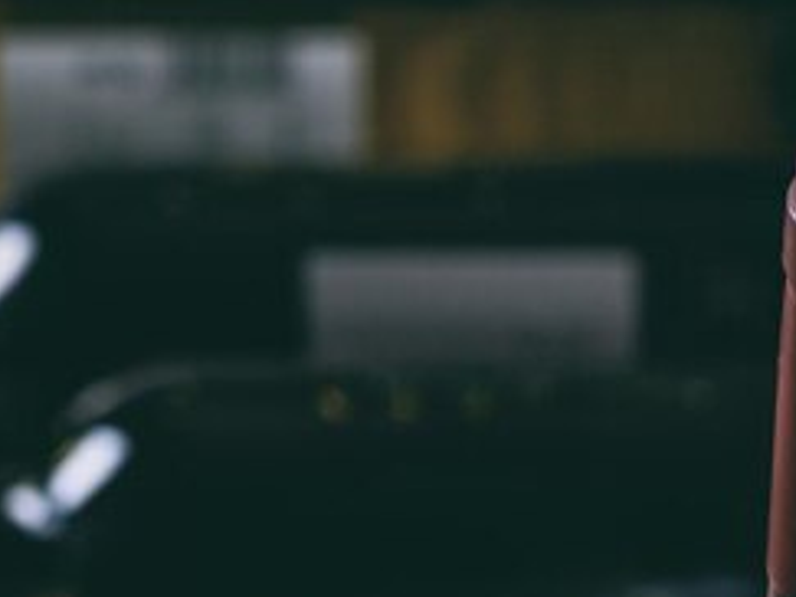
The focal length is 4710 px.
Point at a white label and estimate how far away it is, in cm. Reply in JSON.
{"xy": [178, 96], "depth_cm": 86.0}
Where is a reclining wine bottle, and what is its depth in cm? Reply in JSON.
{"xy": [479, 565], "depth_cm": 77.2}
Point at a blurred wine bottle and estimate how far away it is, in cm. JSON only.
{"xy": [253, 293], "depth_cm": 82.0}
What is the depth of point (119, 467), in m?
0.779
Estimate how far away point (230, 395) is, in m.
0.780
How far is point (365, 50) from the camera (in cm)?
88.1
